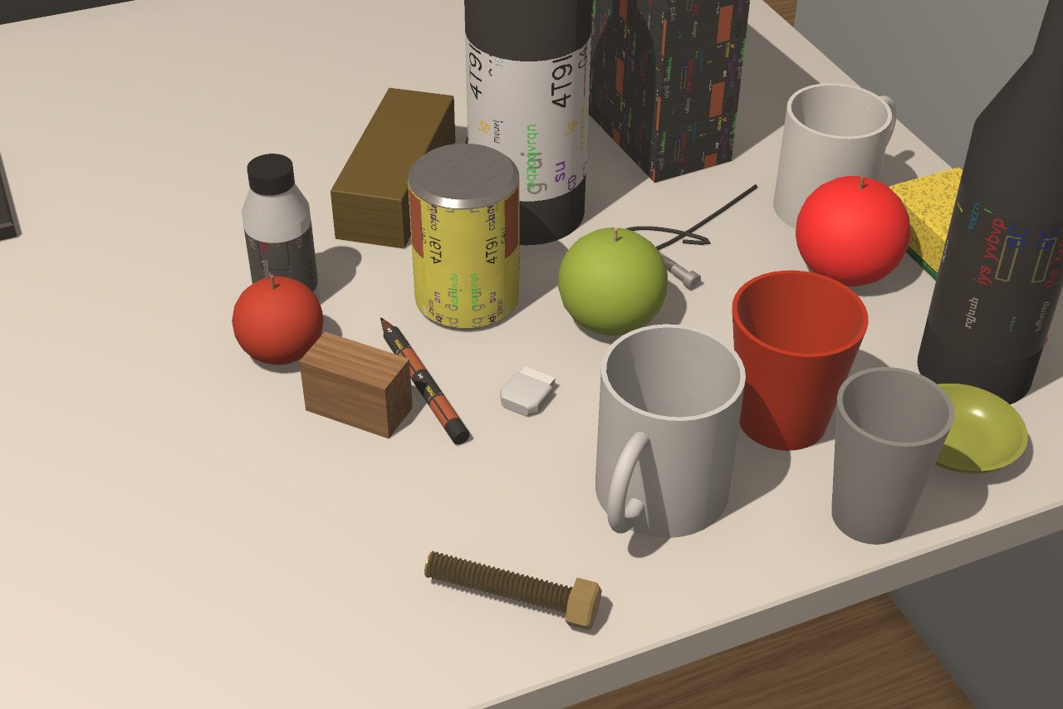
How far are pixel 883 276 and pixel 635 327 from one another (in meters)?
0.187

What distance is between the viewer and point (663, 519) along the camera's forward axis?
0.862m

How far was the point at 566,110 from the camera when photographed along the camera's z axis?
3.353 feet

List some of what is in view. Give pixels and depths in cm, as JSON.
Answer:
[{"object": "cup", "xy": [787, 379], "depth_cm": 87.7}, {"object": "bottle", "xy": [278, 223], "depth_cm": 96.9}]

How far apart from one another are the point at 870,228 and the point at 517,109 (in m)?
0.256

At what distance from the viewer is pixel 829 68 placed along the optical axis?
4.210 ft

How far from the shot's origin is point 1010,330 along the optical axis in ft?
3.000

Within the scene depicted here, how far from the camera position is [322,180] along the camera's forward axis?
114.9 centimetres

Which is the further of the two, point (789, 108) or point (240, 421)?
point (789, 108)

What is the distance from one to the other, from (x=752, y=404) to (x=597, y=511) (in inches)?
4.70

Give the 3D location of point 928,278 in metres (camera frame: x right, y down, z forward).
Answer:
(0.288, -0.055, 1.061)

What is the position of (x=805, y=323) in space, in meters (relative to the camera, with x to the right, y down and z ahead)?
(0.175, -0.020, 0.936)

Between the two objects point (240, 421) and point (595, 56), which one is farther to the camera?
point (595, 56)

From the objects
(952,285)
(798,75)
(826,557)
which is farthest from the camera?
(798,75)

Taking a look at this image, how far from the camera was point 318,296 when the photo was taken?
40.69 inches

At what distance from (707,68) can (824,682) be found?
0.939 meters

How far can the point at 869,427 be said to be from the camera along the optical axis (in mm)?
871

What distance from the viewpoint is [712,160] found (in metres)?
1.162
